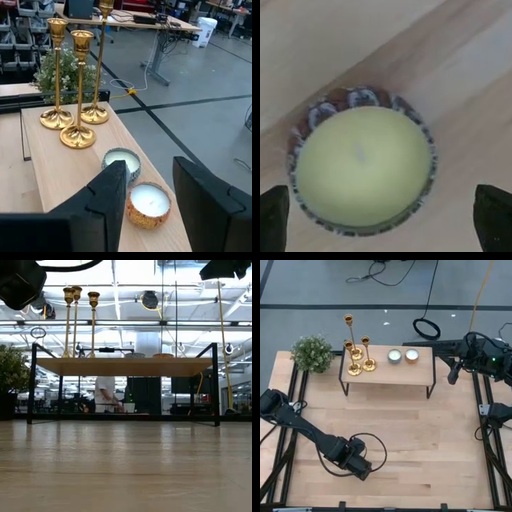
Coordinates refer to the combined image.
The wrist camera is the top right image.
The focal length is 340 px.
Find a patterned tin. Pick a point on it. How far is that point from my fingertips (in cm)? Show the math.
Where the fingertips would meet: pixel (377, 195), depth: about 11.0 cm
Patterned tin: pixel (362, 166), depth: about 14.0 cm
Ahead = object depth - fingertip depth = 14.0 - 11.0 = 3.0 cm
Right of the fingertips: about -0.3 cm
Down from the fingertips: about -0.6 cm
Total distance = sqrt(ahead^2 + right^2 + down^2) = sqrt(3.0^2 + (-0.3)^2 + (-0.6)^2) = 3.1 cm
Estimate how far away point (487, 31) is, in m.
0.155
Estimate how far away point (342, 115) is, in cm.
13.0
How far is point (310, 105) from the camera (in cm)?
15.8
